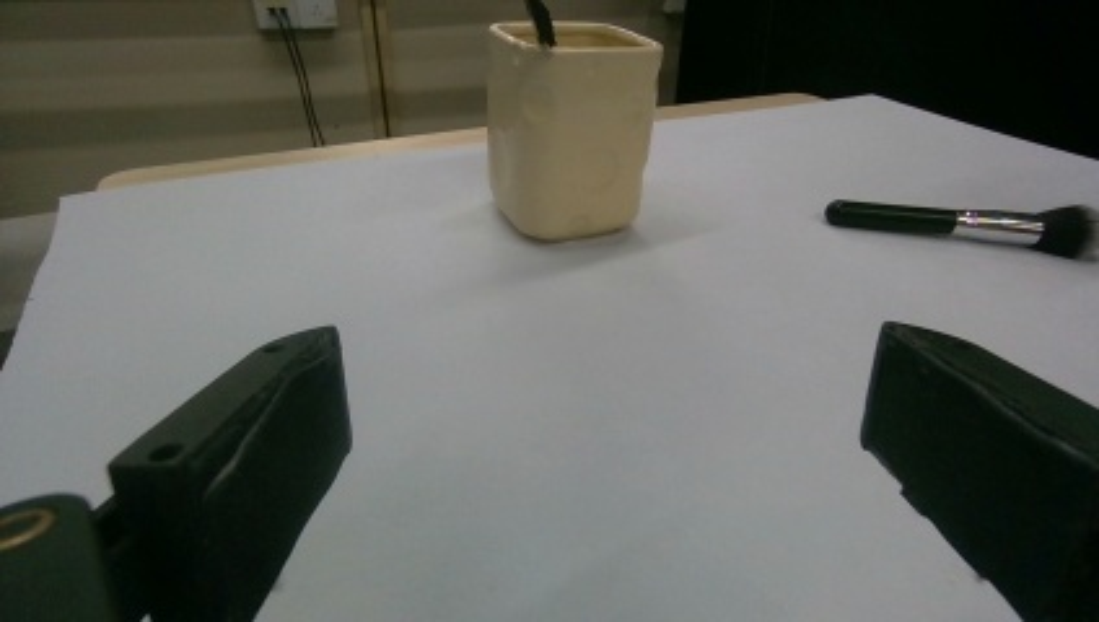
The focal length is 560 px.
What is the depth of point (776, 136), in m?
0.534
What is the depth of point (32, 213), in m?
1.169
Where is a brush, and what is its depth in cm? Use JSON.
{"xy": [960, 224], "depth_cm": 36.3}
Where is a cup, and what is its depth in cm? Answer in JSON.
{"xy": [571, 125], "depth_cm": 29.3}
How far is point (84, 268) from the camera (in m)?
0.295
